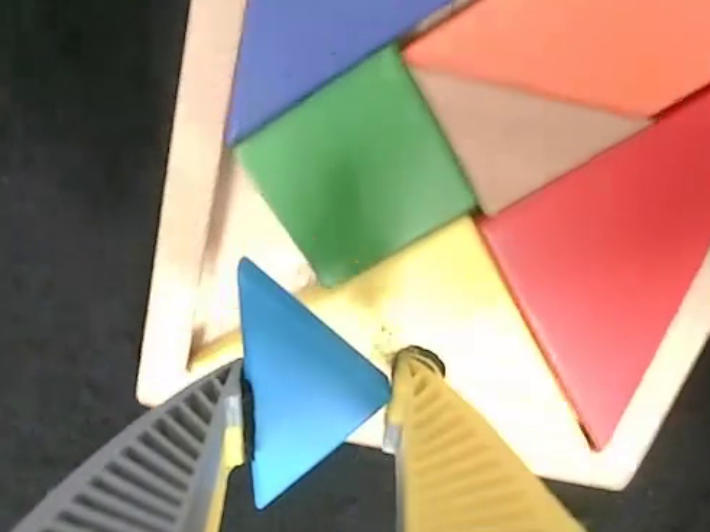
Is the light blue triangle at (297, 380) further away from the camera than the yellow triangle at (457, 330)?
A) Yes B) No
B
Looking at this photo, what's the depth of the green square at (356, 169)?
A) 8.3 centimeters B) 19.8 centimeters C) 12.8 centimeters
C
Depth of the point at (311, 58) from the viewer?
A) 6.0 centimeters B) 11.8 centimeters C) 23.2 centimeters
B
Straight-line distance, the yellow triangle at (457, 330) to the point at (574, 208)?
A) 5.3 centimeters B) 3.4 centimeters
B
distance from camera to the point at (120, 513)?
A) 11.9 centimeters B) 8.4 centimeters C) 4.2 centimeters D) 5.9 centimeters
B
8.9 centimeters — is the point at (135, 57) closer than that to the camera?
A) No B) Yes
A
